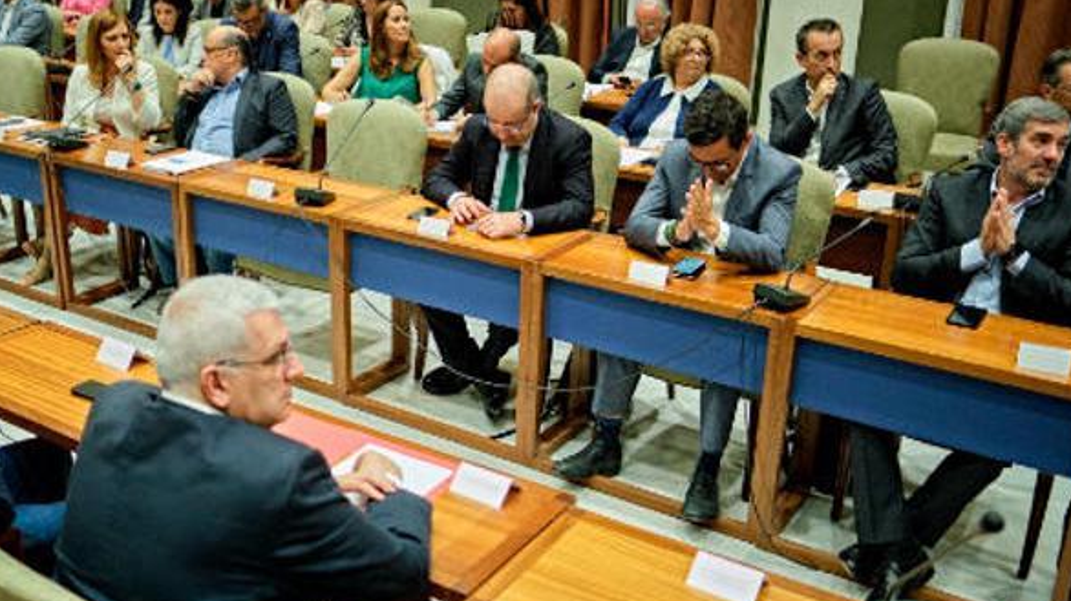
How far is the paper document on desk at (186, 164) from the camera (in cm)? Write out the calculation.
Endpoints: (142, 165), (231, 158)
True span ~ 32.1 cm
Apparent span = sqrt((231 - 142)**2 + (165 - 158)**2) = 89 px
Focal length ~ 1130 px
Distance from the camera = focal length * true span / apparent span = 1130 * 32.1 / 89 = 407.6 cm
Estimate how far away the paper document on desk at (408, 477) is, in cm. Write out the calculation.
Endpoints: (344, 457), (448, 482)
True span ~ 19.3 cm
Apparent span = sqrt((448 - 344)**2 + (482 - 457)**2) = 107 px
Distance from the camera = focal length * true span / apparent span = 1130 * 19.3 / 107 = 203.8 cm
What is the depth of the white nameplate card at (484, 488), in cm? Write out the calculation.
Endpoints: (453, 475), (508, 496)
True span ~ 10.4 cm
Apparent span = sqrt((508 - 453)**2 + (496 - 475)**2) = 59 px
Distance from the camera = focal length * true span / apparent span = 1130 * 10.4 / 59 = 199.2 cm
